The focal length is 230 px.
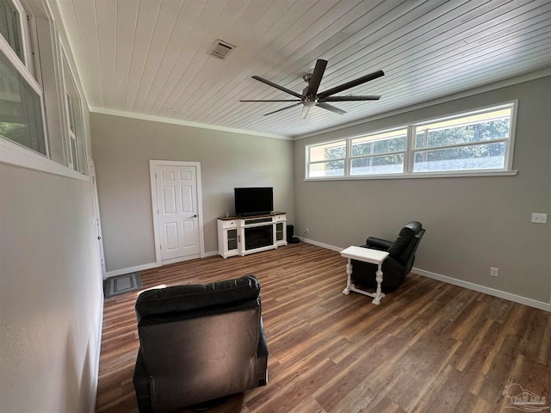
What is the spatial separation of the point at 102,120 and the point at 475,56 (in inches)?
201

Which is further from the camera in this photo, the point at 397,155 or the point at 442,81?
the point at 397,155

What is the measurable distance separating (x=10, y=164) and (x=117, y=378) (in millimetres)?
2061

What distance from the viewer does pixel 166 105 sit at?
3596mm

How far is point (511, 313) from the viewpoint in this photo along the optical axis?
2705 mm

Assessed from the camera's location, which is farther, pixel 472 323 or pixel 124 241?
pixel 124 241

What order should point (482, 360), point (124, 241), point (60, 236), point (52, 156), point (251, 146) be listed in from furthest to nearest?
point (251, 146)
point (124, 241)
point (482, 360)
point (52, 156)
point (60, 236)

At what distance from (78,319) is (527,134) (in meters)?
4.84

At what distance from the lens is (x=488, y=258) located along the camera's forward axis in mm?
3168

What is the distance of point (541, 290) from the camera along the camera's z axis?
9.16 ft

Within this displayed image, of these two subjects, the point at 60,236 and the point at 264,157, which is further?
the point at 264,157

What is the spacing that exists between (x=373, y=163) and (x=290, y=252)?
8.48ft

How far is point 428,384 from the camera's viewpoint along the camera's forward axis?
180 cm

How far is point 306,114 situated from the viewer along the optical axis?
2891 mm

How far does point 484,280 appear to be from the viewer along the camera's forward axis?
3227mm

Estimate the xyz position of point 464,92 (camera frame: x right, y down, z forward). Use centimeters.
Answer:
(270, -163, 321)

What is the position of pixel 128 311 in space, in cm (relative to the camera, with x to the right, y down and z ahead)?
(-186, 133, 286)

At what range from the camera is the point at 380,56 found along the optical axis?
7.50 feet

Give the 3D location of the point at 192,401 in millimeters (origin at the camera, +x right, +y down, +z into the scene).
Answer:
(-547, 1283, 1482)

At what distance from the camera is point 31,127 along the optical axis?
47.4 inches

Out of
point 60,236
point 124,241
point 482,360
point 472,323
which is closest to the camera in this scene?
point 60,236

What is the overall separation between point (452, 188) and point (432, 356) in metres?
2.48

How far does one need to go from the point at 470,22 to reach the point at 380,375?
298cm
